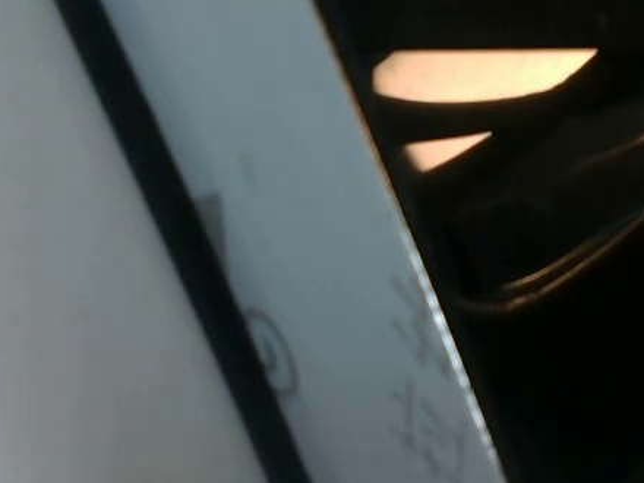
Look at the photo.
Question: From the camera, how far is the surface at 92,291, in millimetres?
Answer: Somewhere near 89 millimetres.

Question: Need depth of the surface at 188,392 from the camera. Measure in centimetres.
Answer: That's 9.3 centimetres.

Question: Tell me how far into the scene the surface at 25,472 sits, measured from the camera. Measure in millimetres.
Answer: Around 85 millimetres.

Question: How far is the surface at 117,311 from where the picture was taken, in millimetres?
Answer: 90 millimetres from the camera.

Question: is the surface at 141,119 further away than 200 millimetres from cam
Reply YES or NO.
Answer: NO.

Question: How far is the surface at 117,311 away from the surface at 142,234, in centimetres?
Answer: Straight line: 0.8 centimetres.

